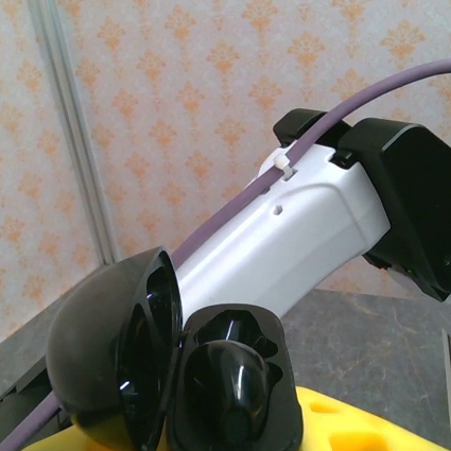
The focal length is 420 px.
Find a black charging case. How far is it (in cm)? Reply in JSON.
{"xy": [120, 347], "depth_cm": 5.7}
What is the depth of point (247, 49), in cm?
68.5
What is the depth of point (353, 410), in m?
0.08
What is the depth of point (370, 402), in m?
0.53
